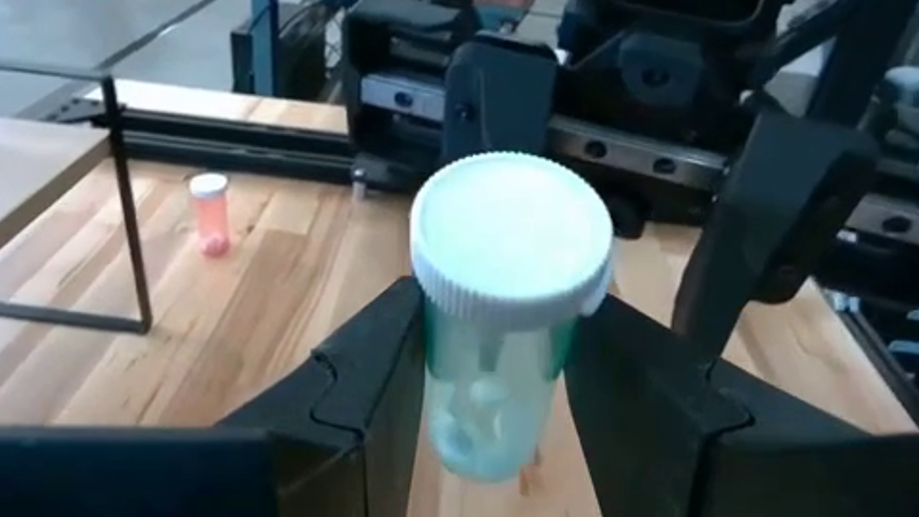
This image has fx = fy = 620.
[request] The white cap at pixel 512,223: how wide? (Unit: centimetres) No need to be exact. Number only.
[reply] 3
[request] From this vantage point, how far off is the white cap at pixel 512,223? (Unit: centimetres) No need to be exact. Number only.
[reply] 9
